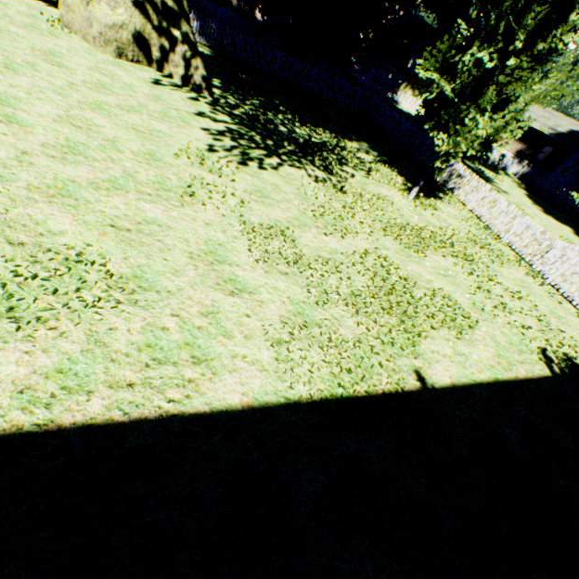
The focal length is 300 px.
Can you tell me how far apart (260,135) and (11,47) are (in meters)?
7.02

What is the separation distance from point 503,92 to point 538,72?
1053 mm

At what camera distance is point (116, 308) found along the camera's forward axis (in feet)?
13.0

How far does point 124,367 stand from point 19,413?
94 centimetres

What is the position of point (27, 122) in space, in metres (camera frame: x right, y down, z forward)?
(-5.25, -3.33, 6.02)

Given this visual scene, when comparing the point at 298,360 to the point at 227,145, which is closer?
the point at 298,360

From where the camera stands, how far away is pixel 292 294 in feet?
18.0

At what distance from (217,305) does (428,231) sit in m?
8.53

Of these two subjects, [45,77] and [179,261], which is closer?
[179,261]

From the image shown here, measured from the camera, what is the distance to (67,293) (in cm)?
383

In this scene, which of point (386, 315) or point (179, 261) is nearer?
point (179, 261)

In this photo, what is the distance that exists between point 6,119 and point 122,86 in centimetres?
425

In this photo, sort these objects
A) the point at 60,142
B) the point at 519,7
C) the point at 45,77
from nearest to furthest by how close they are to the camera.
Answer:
the point at 60,142, the point at 45,77, the point at 519,7

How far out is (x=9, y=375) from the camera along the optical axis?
3028 millimetres

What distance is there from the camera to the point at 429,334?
6212mm

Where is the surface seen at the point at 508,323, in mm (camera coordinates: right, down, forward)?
(5844, 909, 7835)

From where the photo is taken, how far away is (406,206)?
11.4m

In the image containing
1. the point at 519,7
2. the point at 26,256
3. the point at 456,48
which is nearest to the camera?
the point at 26,256

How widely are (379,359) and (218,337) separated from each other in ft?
9.13

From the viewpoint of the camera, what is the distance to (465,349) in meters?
6.34

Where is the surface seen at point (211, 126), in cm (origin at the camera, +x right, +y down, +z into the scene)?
(-250, -521, 956)

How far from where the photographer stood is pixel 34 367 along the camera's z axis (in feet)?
10.3

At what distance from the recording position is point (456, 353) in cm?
612
